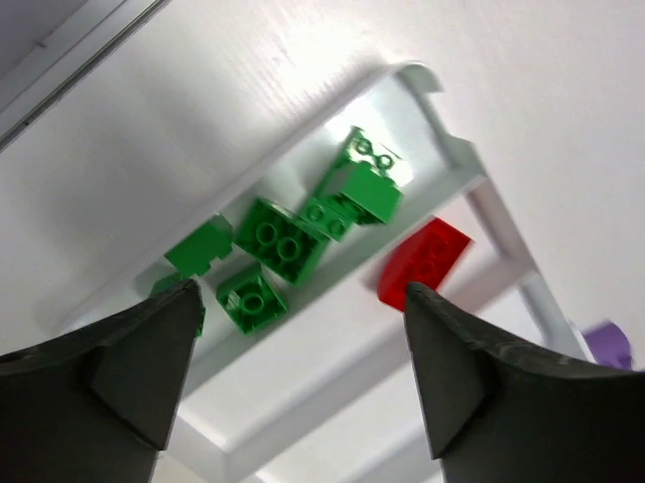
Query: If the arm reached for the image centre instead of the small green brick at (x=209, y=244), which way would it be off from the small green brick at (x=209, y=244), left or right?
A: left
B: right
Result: B
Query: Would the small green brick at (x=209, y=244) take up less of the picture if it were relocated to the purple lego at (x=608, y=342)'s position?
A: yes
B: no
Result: A
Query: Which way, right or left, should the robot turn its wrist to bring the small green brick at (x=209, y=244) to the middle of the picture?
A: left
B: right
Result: A
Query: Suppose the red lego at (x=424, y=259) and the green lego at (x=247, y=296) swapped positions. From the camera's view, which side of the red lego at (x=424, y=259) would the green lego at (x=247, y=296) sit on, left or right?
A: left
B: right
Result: B
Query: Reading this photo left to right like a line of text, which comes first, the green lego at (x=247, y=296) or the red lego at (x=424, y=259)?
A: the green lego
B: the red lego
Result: A
